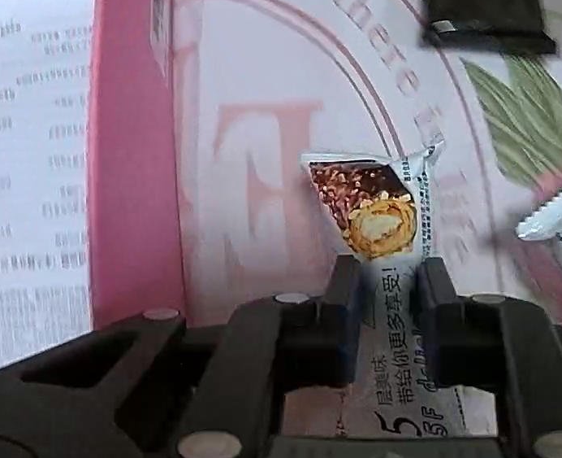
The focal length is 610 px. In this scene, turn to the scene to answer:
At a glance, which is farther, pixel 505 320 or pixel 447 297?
pixel 447 297

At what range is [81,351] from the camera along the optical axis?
3.42 inches

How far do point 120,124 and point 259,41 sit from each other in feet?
0.38

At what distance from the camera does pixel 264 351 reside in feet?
0.30

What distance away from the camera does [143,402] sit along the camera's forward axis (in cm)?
7.8

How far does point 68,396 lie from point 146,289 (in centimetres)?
9.4

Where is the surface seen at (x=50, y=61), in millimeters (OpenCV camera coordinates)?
(-103, -69, 247)

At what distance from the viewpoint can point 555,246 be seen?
175 mm

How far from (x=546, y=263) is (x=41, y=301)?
0.656 feet

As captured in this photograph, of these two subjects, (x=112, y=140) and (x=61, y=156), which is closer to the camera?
(x=112, y=140)

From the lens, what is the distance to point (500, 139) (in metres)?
0.23

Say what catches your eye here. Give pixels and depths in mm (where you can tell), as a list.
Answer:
- flowered tablecloth [293,35]: 247 mm
- white snack bar [376,212]: 160 mm
- pink box [140,19]

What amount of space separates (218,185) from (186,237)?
2.4 centimetres

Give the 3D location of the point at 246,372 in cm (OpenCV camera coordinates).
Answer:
(-0.5, 2.0, 8.5)

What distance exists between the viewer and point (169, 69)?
0.23 metres

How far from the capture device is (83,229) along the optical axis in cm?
23.4

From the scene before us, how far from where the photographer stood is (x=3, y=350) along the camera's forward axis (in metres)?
0.23

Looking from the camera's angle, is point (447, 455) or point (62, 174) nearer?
point (447, 455)
